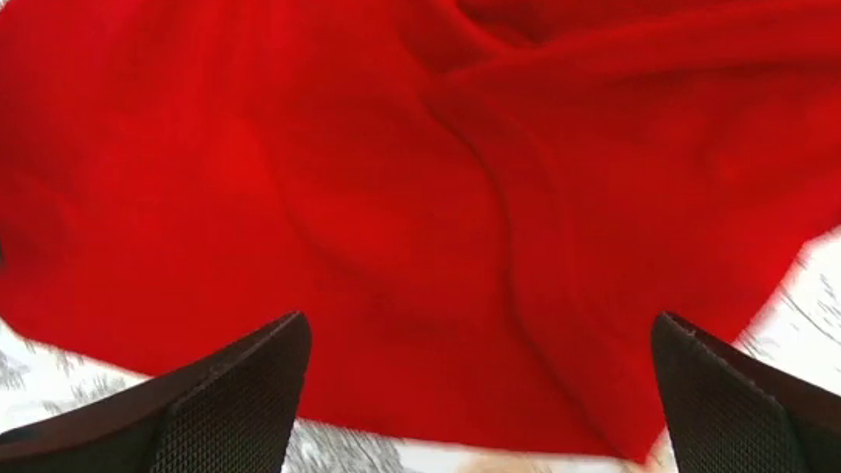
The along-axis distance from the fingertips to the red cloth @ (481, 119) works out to 8.9 centimeters.
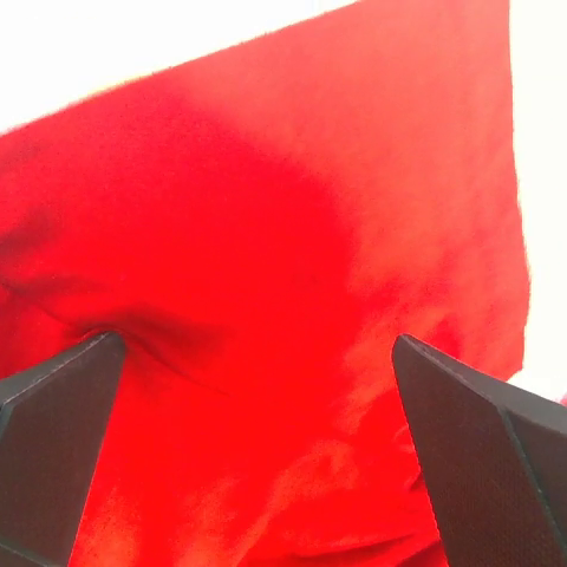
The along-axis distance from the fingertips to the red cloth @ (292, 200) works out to 3.5 centimeters.
